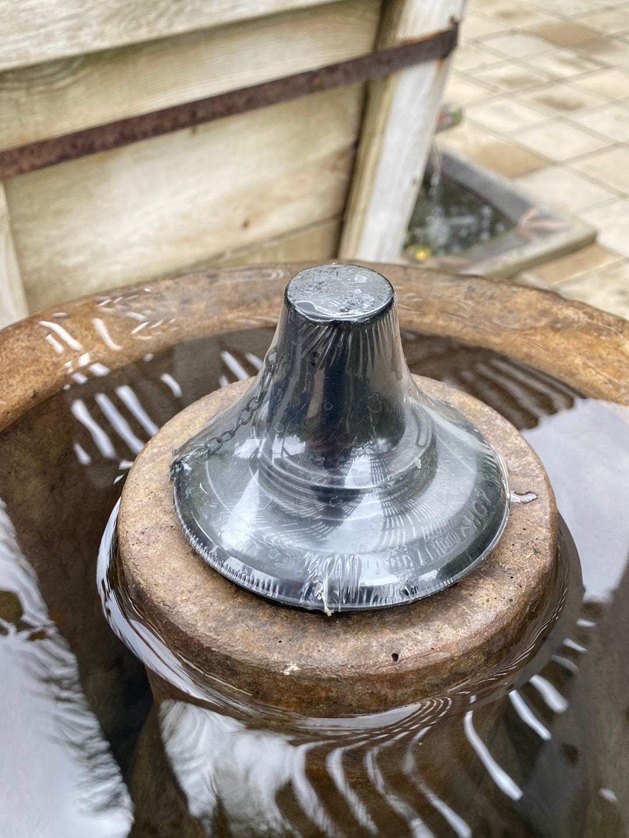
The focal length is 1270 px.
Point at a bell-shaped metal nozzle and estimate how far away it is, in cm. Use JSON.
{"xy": [339, 463], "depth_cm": 57.7}
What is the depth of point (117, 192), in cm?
95.3
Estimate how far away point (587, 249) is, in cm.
145.3
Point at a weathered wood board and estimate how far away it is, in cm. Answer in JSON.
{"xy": [183, 196], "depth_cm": 99.1}
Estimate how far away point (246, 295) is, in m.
0.732
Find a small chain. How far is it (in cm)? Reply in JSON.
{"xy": [244, 411], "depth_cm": 60.4}
